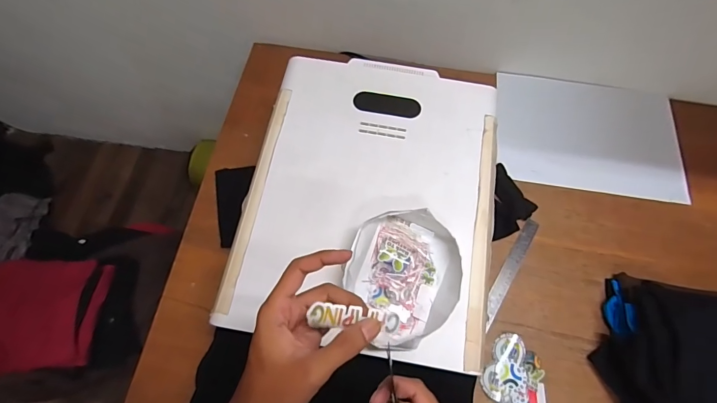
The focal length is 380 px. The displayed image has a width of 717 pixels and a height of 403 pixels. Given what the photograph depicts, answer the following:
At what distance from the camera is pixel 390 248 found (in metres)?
0.574

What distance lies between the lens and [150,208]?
5.494 ft

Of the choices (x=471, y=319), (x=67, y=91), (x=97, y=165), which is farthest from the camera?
(x=97, y=165)

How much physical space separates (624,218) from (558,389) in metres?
0.374

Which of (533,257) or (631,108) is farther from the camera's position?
(631,108)

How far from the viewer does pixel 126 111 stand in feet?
5.606

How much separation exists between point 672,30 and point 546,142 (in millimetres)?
358

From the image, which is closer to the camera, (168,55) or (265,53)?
(265,53)

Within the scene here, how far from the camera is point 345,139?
0.670 metres

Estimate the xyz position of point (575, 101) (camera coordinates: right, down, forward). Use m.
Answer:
(0.553, -0.254, 0.965)

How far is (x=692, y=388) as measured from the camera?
1.911 ft

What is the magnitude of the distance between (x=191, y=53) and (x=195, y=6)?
8.20 inches

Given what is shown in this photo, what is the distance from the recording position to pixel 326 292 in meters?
0.337

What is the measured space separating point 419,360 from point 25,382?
0.872 meters

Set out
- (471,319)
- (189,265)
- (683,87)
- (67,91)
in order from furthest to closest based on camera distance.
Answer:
(67,91)
(683,87)
(189,265)
(471,319)

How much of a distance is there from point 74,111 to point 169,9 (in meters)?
0.598

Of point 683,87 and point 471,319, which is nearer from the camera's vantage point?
point 471,319

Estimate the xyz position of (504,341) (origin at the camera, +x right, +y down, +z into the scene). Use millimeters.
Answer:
(270, 259, 701)

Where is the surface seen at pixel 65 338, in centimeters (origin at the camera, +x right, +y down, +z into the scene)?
(-63.5, 29.7, 82.0)

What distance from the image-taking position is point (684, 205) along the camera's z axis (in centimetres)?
80.0

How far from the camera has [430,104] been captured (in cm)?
69.0

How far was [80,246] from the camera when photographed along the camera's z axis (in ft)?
3.276

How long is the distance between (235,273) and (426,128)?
0.402 m
